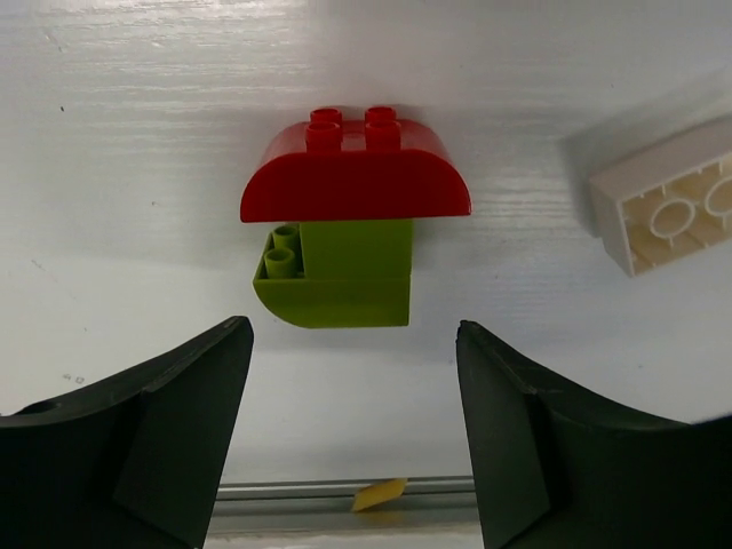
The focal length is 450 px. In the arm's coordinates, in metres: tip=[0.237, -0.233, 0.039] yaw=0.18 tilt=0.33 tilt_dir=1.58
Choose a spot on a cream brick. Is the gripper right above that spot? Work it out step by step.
Cream brick: at (669, 212)
Going straight down, the gripper lands at: (347, 328)
Offset right in the image ≈ 0.099 m
Offset up in the image ≈ 0.038 m
Image right, in the arm's axes = (cos(yaw), sin(yaw)) = (cos(0.18), sin(0.18)) = (0.984, 0.179)
Image up, in the arm's axes = (-sin(yaw), cos(yaw)) = (-0.179, 0.984)
Move = offset right · image right + offset up · image up = 0.099 · (0.984, 0.179) + 0.038 · (-0.179, 0.984) = (0.091, 0.055) m
Target = tip + move = (0.237, -0.233) + (0.091, 0.055) = (0.328, -0.178) m
Length of the move = √(0.091² + 0.055²) = 0.106 m
Lined up (within 0.02 m)? 0.106 ≥ 0.02, so no
